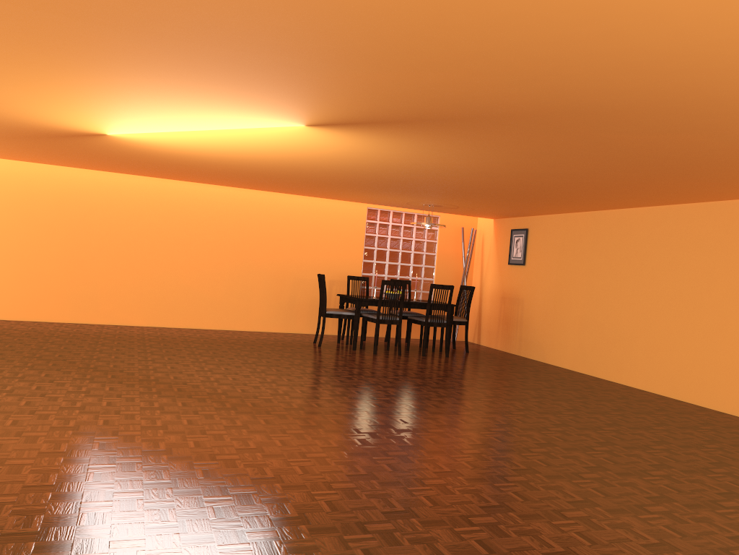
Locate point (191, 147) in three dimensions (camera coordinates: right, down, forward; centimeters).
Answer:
(-136, -99, 491)

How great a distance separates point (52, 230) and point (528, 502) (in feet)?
20.9

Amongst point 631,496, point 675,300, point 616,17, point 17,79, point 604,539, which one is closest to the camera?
point 616,17

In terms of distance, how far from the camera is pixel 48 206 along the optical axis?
23.5 ft

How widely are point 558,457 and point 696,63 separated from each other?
2061mm

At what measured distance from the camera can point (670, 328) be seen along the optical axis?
5706mm

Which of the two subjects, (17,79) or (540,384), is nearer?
(17,79)

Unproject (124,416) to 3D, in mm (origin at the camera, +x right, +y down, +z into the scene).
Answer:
(-1324, 751, 3459)

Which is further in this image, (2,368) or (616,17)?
(2,368)

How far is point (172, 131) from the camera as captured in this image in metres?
4.30

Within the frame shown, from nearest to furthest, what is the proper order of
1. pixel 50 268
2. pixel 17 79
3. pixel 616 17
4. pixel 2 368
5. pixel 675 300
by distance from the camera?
1. pixel 616 17
2. pixel 17 79
3. pixel 2 368
4. pixel 675 300
5. pixel 50 268

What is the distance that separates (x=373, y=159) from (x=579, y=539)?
311cm

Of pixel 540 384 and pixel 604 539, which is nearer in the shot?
pixel 604 539

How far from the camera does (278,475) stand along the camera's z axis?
2.72 meters

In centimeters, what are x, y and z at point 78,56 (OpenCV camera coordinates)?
(-126, -95, 276)

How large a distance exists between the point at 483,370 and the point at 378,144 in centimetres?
303

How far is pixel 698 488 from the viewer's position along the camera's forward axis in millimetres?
3051

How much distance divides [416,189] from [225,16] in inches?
165

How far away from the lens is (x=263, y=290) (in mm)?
8036

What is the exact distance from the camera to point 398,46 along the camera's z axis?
7.57ft

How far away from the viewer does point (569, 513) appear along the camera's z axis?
2567mm

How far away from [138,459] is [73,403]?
1103mm

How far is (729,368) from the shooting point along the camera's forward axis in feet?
16.8
